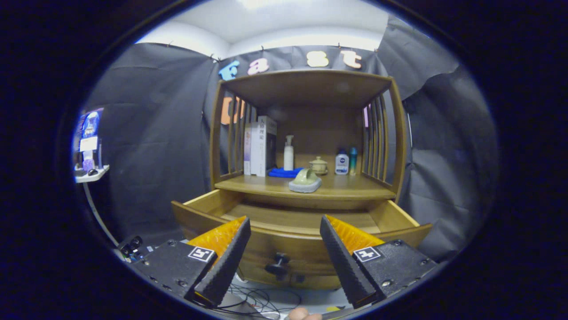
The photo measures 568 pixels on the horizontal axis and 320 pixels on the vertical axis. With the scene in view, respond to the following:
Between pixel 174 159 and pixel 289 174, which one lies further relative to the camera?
pixel 174 159

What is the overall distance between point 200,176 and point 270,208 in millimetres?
1022

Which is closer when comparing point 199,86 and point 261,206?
point 261,206

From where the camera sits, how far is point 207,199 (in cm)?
33.8

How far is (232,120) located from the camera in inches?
18.62

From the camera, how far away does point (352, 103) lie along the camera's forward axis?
0.528 m

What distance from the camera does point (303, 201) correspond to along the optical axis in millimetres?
480

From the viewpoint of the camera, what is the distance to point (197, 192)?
1120 millimetres

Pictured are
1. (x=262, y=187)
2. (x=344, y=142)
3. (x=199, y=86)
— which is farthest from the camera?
(x=199, y=86)

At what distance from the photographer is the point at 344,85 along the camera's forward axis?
14.90 inches

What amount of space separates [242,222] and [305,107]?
66.5 centimetres

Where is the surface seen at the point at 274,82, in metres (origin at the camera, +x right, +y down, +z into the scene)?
(-0.046, -0.303, 0.405)

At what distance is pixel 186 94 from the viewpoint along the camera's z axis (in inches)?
34.57

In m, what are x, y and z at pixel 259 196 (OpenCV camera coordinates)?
(-0.105, 0.146, 0.511)

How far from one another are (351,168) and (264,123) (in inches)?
17.65

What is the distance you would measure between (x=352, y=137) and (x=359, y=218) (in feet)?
1.407

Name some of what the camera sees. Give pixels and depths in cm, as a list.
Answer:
- top shelf [306,84]: 41.1 cm
- white pump bottle [288,154]: 64.2 cm
- small lidded cup [318,165]: 59.2 cm
- countertop stand books [261,147]: 54.7 cm
- blue cloth [284,172]: 55.7 cm

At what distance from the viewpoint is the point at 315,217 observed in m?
0.409
